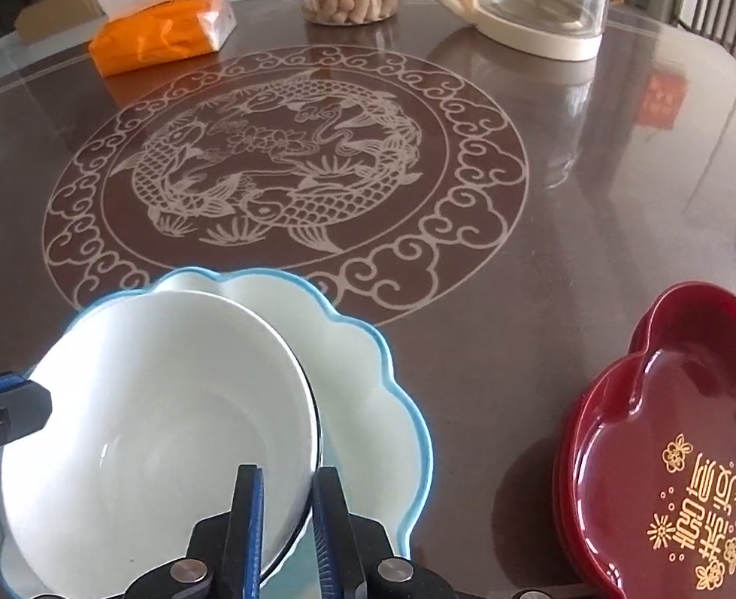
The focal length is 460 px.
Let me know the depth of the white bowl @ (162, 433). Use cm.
about 15.4 cm
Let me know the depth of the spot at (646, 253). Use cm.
about 25.6 cm
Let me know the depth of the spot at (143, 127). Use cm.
about 35.0 cm
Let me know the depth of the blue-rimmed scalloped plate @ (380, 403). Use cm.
about 15.8 cm
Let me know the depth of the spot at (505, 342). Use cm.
about 22.4 cm
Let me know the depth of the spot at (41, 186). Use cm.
about 32.3 cm
